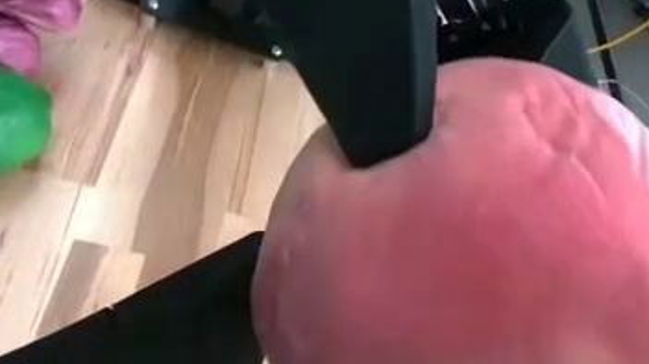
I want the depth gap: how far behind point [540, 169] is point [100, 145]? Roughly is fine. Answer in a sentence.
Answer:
Point [100, 145] is 38 cm farther back.
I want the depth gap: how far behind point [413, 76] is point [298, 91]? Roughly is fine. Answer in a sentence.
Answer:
Point [298, 91] is 48 cm farther back.
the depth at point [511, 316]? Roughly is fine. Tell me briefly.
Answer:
About 8 cm from the camera.
